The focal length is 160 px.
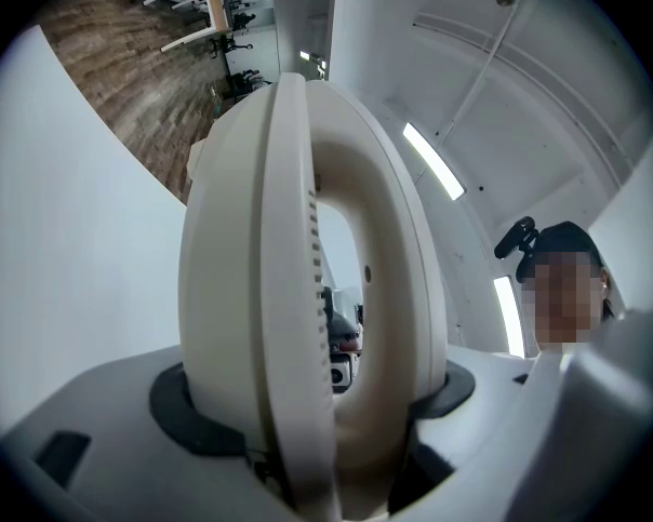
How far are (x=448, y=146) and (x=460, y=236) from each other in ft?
3.850

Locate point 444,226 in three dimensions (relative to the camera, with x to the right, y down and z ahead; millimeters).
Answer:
(1700, -489, 2035)

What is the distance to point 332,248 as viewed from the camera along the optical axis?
253.5cm

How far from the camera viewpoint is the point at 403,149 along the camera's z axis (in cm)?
227.5

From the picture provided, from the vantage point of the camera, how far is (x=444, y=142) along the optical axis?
153.1cm

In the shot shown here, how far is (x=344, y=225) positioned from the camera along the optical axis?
2.664 m

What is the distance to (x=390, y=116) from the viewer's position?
2158mm

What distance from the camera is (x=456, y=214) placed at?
1.784m

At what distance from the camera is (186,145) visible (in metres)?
1.347

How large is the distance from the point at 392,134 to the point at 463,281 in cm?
267.0

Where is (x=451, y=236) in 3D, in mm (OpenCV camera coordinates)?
(1765, -344, 1985)

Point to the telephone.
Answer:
[300, 289]

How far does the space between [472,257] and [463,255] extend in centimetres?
15.3

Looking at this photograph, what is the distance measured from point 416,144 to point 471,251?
1503mm

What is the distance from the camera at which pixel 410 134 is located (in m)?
1.568
